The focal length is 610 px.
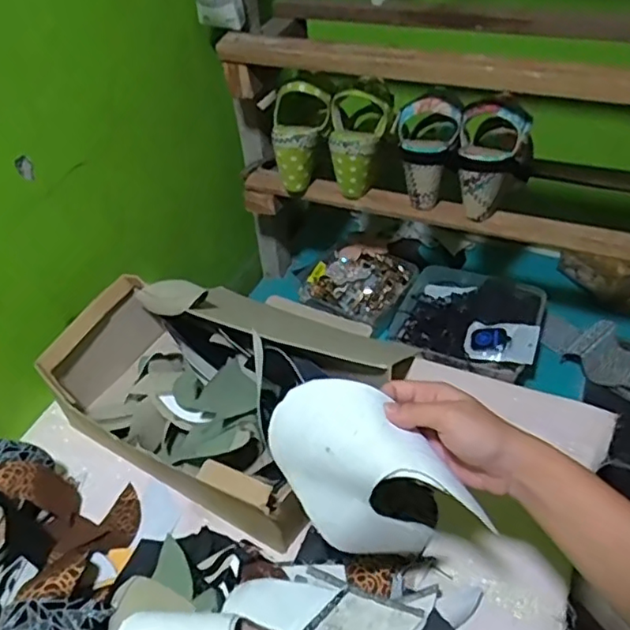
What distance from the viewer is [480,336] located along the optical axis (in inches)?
34.74

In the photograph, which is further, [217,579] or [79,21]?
[79,21]

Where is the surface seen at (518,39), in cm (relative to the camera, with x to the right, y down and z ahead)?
(26.2, -35.4, 78.1)

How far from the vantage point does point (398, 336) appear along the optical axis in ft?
2.979

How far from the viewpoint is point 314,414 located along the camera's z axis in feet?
1.453

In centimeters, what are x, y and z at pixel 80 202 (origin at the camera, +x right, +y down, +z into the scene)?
(-28.5, -13.7, 73.6)

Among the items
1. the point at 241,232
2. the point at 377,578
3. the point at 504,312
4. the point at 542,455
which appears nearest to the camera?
the point at 542,455

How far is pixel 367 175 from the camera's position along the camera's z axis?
0.820 m

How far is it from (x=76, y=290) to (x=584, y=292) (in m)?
0.817

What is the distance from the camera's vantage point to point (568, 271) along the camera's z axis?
3.467 feet

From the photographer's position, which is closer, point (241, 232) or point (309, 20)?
point (309, 20)

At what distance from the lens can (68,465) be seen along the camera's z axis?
0.689 metres

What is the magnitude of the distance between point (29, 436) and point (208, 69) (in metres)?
0.549

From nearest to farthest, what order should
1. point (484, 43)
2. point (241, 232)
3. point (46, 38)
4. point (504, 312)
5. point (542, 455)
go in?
point (542, 455) → point (46, 38) → point (484, 43) → point (504, 312) → point (241, 232)

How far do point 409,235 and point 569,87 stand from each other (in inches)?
21.75

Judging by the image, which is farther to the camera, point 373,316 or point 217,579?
point 373,316

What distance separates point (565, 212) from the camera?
0.954m

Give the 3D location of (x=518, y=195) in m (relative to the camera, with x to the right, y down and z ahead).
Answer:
(0.306, -0.180, 0.913)

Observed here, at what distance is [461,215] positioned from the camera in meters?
0.801

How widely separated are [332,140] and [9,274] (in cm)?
42.1

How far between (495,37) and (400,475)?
0.633 metres

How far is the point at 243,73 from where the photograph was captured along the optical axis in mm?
791

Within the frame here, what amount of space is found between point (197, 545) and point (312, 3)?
0.741 meters
